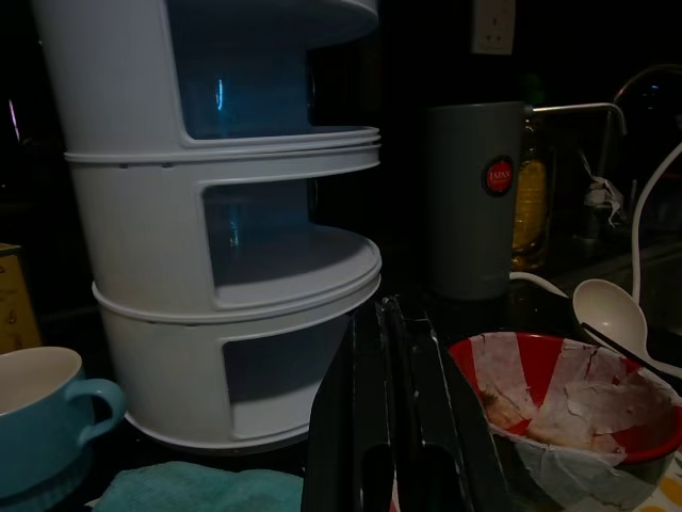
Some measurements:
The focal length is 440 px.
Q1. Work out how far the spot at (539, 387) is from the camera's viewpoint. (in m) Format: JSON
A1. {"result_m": 0.304}

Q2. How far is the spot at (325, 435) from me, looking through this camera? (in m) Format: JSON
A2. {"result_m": 0.071}

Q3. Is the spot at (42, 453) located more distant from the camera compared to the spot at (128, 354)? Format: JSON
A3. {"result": false}

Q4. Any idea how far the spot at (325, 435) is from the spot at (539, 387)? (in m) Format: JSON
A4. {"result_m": 0.279}

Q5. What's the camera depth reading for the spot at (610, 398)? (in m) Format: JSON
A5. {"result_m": 0.271}

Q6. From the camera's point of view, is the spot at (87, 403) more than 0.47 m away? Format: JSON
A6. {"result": false}

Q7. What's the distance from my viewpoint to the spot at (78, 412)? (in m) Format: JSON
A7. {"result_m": 0.270}

